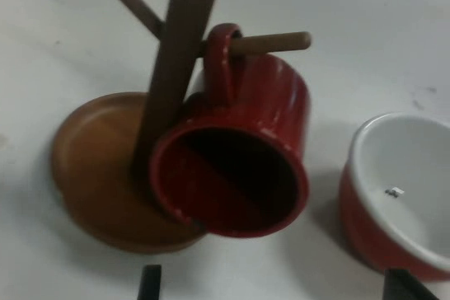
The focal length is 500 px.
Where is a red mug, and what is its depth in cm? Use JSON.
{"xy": [227, 171], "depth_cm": 37.2}
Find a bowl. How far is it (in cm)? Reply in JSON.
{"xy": [396, 175], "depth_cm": 46.4}
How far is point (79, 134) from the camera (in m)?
0.41
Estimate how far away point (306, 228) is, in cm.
42.1
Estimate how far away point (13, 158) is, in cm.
39.2
